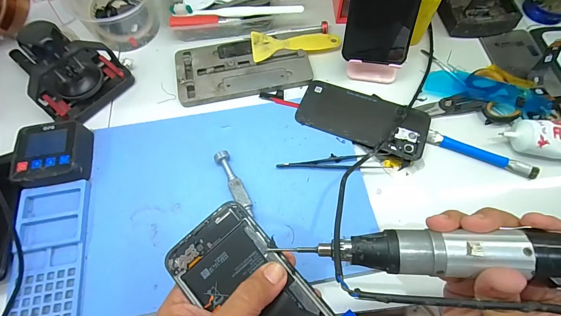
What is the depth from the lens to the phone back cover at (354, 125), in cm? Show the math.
Opposite edges: (301, 98), (426, 139)
True size across the line of sight ≈ 16.4 cm
Apparent size = √((426 − 301)² + (139 − 98)²) = 132 px
Focal length ≈ 310 px
Distance from the camera = focal length × true size / apparent size = 310 × 16.4 / 132 = 38.5 cm
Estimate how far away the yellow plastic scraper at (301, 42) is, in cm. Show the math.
Opposite edges: (251, 47), (339, 47)
True size across the line of sight ≈ 12.4 cm
Apparent size = 339 − 251 = 88 px
Distance from the camera = focal length × true size / apparent size = 310 × 12.4 / 88 = 43.7 cm
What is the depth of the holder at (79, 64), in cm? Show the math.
Opposite edges: (25, 25), (99, 110)
True size across the line of sight ≈ 13.3 cm
Apparent size = √((99 − 25)² + (110 − 25)²) = 113 px
Distance from the camera = focal length × true size / apparent size = 310 × 13.3 / 113 = 36.5 cm
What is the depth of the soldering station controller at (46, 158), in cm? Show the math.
Opposite edges: (12, 155), (93, 155)
True size across the line of sight ≈ 9.2 cm
Apparent size = 93 − 12 = 81 px
Distance from the camera = focal length × true size / apparent size = 310 × 9.2 / 81 = 35.2 cm
